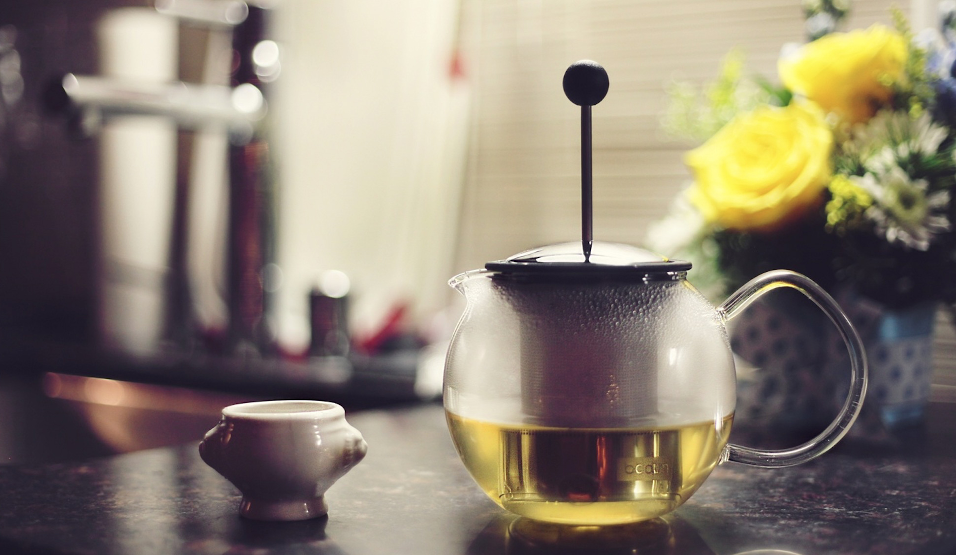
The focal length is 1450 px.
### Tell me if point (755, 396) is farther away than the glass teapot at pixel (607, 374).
Yes.

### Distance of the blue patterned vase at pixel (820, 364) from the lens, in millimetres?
Its depth is about 929 millimetres.

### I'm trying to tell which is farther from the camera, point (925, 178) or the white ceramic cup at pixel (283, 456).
The more distant is point (925, 178).

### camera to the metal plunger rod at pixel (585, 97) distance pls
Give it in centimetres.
It's 66.0 centimetres away.

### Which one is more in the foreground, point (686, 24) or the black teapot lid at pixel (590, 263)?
Closer: the black teapot lid at pixel (590, 263)

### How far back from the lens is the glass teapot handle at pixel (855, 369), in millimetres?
Somewhere near 675 millimetres.

